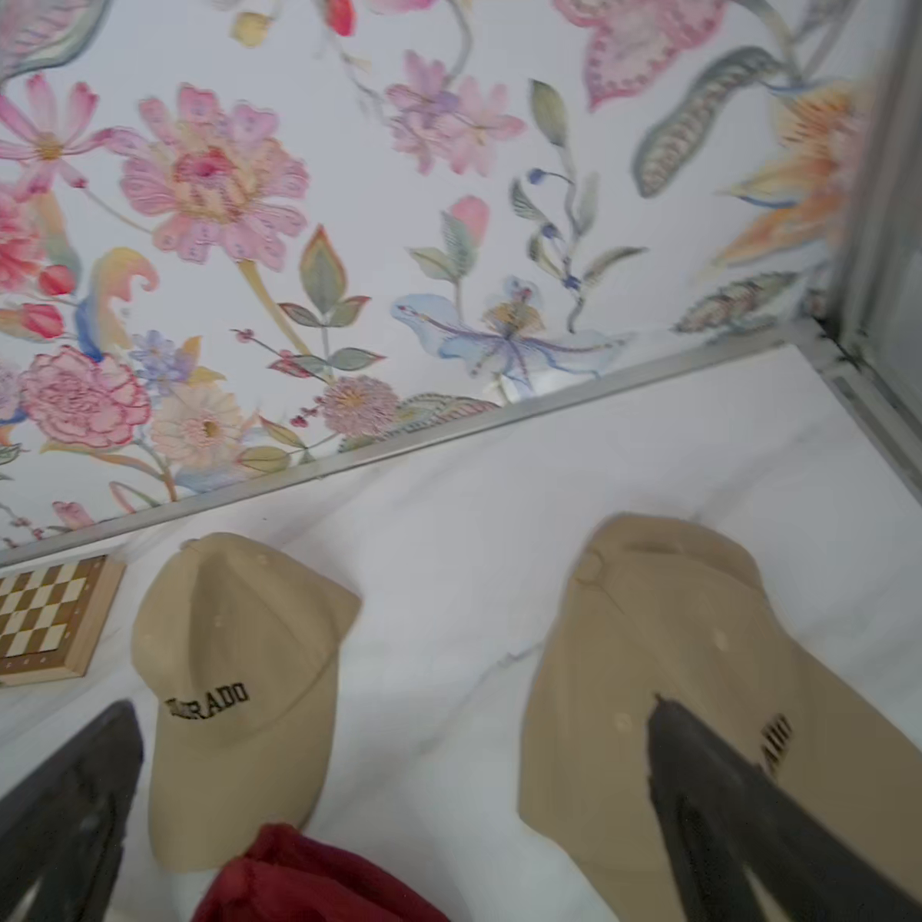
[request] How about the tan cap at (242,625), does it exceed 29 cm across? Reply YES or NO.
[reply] NO
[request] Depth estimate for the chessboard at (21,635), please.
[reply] ~56.7 cm
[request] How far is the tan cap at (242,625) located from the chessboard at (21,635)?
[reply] ~33.7 cm
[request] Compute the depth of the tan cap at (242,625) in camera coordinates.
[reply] ~40.7 cm
